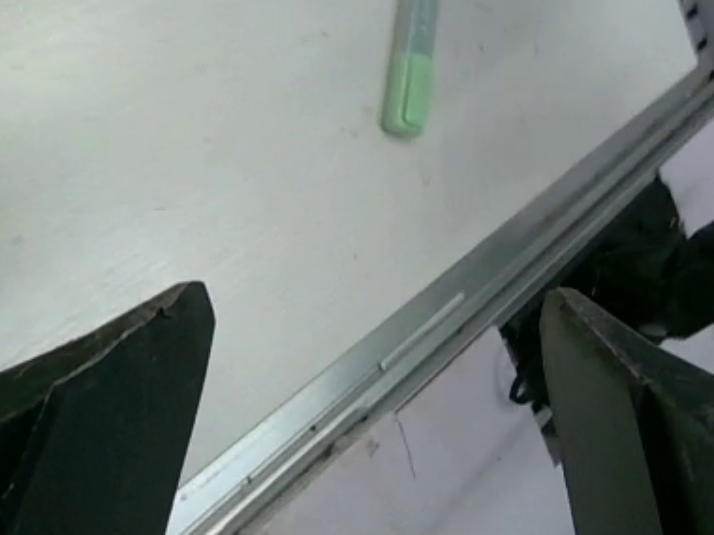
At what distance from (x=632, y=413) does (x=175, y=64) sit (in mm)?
304

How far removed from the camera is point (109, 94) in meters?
0.330

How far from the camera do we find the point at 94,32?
1.067 feet

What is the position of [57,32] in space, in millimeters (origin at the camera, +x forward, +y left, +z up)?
(317, 128, 101)

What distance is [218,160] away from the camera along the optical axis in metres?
0.359

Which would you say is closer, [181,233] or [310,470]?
[181,233]

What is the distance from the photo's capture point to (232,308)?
365 mm

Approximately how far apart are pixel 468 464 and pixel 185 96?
0.887 feet

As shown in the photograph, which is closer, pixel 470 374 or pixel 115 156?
pixel 115 156

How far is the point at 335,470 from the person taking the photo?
1.304 ft

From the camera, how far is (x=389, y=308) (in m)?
0.419

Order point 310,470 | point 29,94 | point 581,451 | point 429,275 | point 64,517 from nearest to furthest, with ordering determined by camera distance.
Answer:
point 64,517, point 581,451, point 29,94, point 310,470, point 429,275

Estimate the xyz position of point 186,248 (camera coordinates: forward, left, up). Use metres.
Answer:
(0.352, 0.079, 0.009)

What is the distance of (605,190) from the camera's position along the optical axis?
1.727 feet

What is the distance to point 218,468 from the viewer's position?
1.201 ft

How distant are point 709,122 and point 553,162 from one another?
0.196 m

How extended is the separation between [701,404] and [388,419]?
33.9 centimetres

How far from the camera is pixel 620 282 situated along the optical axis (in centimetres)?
48.2

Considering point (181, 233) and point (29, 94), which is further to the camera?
point (181, 233)

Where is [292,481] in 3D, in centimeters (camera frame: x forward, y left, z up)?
(39.0, 3.3, -11.0)

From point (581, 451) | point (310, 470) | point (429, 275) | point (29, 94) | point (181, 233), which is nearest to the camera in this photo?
point (581, 451)

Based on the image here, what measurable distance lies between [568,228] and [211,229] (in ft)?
0.859
